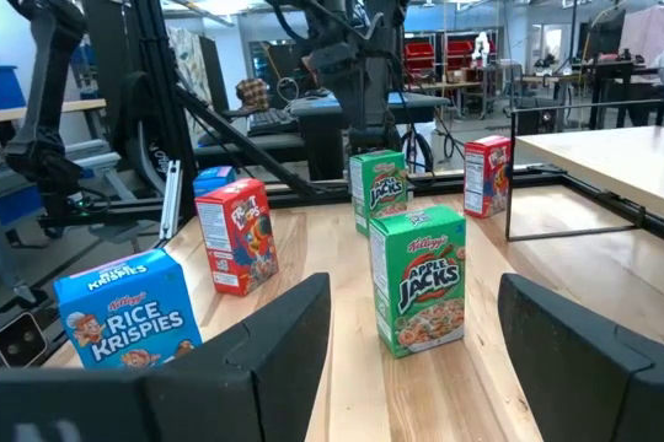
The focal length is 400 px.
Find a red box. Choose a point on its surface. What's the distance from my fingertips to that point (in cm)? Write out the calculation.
Where the fingertips would meet: at (419, 292), depth: about 10.9 cm
Red box: at (234, 216), depth: about 44.0 cm
Forward = object depth - fingertip depth = 44.0 - 10.9 = 33.1 cm
Right of the fingertips: about -17.2 cm
Down from the fingertips: about -2.7 cm
Straight-line distance = sqrt(forward^2 + right^2 + down^2) = sqrt(33.1^2 + (-17.2)^2 + (-2.7)^2) = 37.4 cm
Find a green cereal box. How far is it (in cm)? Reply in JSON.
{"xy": [417, 238], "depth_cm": 31.7}
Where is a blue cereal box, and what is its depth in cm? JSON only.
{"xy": [127, 318], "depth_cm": 26.8}
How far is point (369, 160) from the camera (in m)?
0.568
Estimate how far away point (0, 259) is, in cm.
155.4
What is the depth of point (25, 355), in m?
0.350
